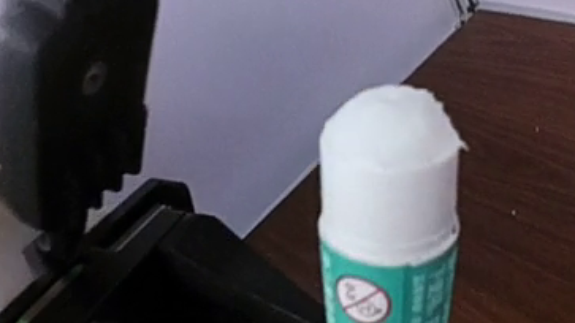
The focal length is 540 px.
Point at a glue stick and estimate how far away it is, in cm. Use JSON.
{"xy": [390, 146], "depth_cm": 7.4}
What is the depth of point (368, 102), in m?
0.079
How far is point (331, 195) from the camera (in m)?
0.080
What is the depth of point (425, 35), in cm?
83.1
